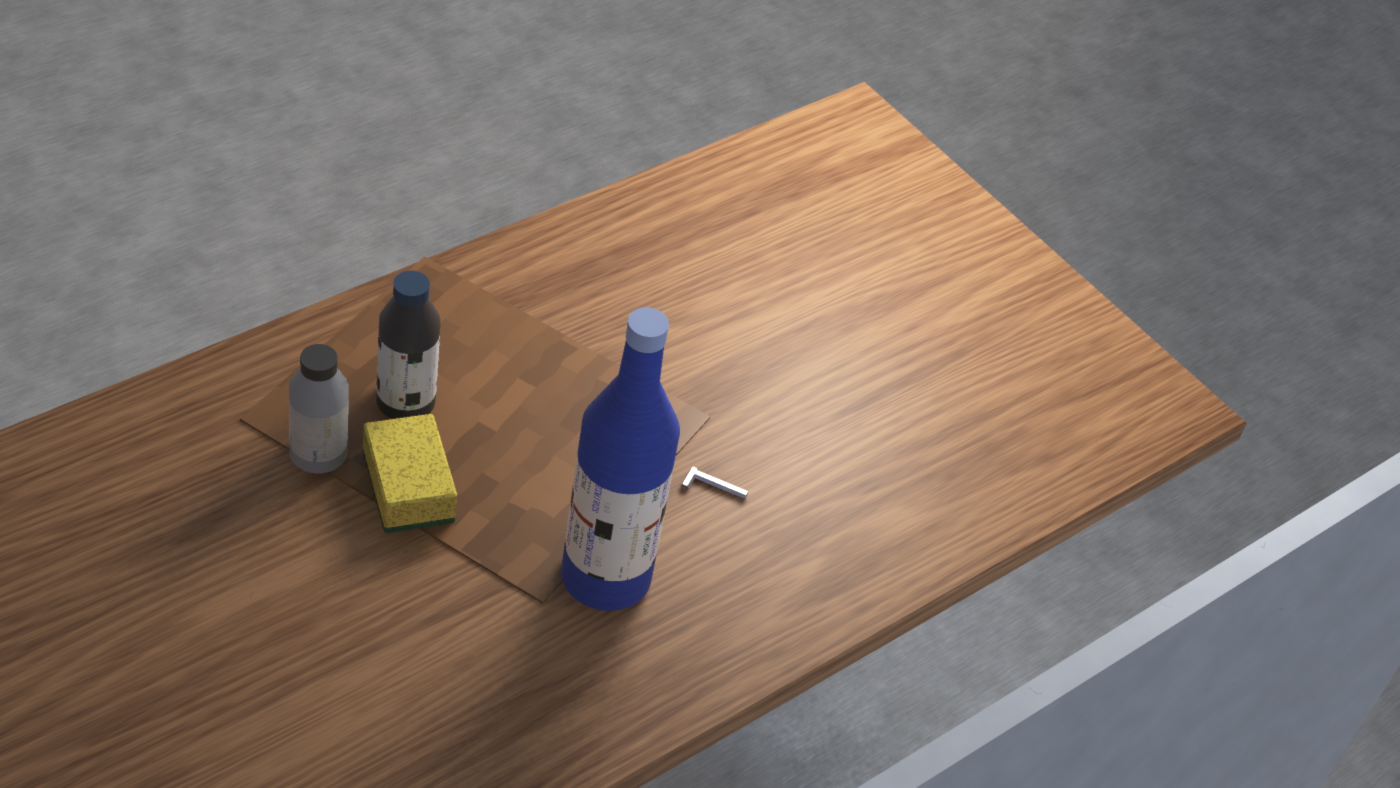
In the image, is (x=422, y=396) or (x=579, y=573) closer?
(x=579, y=573)

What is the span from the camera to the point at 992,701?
2.57 meters

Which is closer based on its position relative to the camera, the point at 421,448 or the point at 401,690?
the point at 401,690

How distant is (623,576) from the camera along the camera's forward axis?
1709mm

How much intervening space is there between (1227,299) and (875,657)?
0.90 meters

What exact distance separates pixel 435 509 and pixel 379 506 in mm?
49

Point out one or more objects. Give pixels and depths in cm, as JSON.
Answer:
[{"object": "bottle", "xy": [408, 349], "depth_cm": 178.1}]

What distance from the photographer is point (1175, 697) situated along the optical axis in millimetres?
1548

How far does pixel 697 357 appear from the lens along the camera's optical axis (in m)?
1.95

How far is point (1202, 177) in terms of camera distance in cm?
330.6

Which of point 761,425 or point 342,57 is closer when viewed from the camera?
point 761,425

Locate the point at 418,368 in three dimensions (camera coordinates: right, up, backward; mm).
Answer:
(-239, 22, -1802)

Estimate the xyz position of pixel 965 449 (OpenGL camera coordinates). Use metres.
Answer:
(0.240, -0.050, -1.919)

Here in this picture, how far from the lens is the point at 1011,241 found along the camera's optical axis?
211.9 cm

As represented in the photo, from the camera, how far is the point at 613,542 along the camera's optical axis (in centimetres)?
167.4

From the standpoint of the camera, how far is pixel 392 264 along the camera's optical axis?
293.8cm

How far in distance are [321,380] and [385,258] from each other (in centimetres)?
123.8

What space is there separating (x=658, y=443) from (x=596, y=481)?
0.203 ft
